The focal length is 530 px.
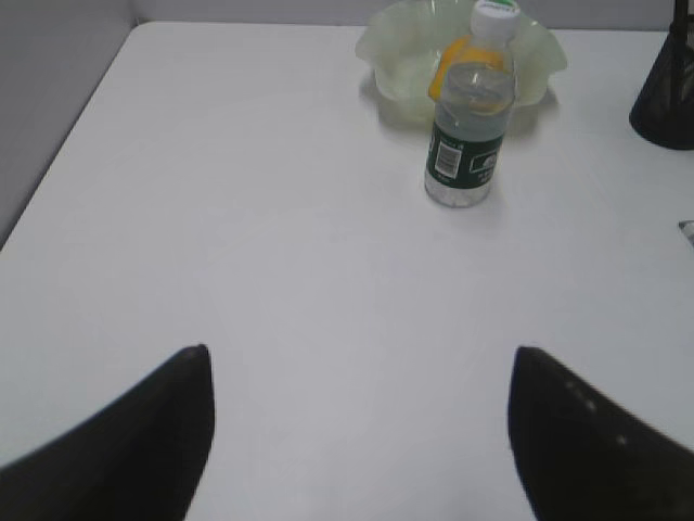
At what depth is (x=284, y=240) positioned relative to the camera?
448 mm

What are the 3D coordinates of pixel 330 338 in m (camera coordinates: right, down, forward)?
(-0.012, 0.070, 0.387)

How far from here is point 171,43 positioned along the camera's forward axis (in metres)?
0.650

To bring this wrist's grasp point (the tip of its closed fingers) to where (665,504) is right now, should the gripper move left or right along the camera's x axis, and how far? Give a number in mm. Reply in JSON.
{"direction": "right", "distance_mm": 35}

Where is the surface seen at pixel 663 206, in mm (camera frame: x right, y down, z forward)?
(279, -31, 475)

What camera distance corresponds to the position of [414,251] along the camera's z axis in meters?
0.441

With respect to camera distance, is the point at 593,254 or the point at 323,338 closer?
the point at 323,338

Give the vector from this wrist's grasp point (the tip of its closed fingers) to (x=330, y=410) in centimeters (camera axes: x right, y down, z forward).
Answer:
(-1.4, 7.6, 23.2)

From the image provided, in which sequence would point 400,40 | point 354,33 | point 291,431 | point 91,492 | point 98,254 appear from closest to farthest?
point 91,492 → point 291,431 → point 98,254 → point 400,40 → point 354,33

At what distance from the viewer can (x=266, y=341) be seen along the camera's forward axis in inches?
15.16

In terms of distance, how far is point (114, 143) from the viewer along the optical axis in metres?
0.527

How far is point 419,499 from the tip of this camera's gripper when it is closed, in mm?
233

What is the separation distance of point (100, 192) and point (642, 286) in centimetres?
46.3

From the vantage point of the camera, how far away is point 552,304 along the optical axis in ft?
1.335

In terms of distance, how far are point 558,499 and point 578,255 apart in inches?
14.82

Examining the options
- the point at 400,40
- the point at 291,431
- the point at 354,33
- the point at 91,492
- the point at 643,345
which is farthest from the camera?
the point at 354,33

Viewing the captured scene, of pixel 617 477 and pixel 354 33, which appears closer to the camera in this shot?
pixel 617 477

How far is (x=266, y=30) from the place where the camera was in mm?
670

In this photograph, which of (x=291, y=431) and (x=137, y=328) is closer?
(x=291, y=431)

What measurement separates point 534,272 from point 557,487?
0.350 metres

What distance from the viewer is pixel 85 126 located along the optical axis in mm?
545

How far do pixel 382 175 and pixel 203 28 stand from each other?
13.45 inches

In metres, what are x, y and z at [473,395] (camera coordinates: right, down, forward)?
(0.085, 0.103, 0.360)

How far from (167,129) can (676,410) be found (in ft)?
1.620

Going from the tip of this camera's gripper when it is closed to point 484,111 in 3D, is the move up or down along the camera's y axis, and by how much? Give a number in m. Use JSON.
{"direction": "up", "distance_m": 0.132}

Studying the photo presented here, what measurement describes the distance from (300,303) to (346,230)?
82 millimetres

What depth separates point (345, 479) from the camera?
12.79 inches
